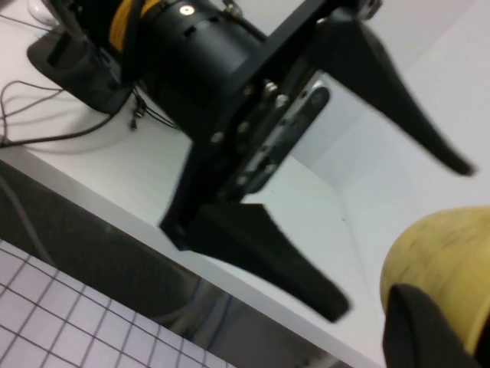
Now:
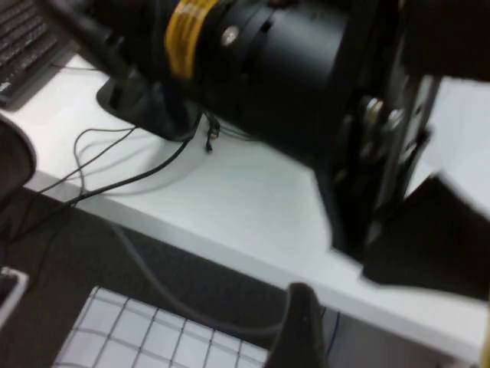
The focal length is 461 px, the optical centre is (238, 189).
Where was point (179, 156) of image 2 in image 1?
[104, 127]
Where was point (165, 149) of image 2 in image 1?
[90, 117]
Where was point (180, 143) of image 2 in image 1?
[106, 115]
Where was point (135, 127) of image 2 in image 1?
[62, 89]
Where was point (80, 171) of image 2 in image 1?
[4, 119]
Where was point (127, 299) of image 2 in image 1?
[29, 255]
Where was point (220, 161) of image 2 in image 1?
[142, 140]
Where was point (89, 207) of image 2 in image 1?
[8, 157]
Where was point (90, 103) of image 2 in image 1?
[21, 56]
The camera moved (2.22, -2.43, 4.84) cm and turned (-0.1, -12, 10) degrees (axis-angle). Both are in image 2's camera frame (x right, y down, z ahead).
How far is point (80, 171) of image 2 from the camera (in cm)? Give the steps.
Same point in image 1: (4, 119)
Lens distortion: small
Without the rotation = (4, 119) rotated by (0.1, 12, -10) degrees = (107, 154)
Disparity in x = 107 - 80 = 27 px
Pixels from centre = 107 - 238 = -131 px
Depth = (focal length * move right - pixels from centre * move ahead) / disparity = (461 * 2.22 - (-131) * 4.84) / 27 = (1023.42 - (-634.04)) / 27 = 1657.46 / 27 = 61.4 cm
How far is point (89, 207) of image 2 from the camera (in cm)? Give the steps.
Same point in image 1: (8, 157)
Lens distortion: small
Without the rotation = (8, 157) rotated by (0.1, 12, -10) degrees = (116, 188)
Disparity in x = 116 - 89 = 27 px
Pixels from centre = 116 - 238 = -122 px
Depth = (focal length * move right - pixels from centre * move ahead) / disparity = (461 * 2.22 - (-122) * 4.84) / 27 = (1023.42 - (-590.48)) / 27 = 1613.9 / 27 = 59.8 cm
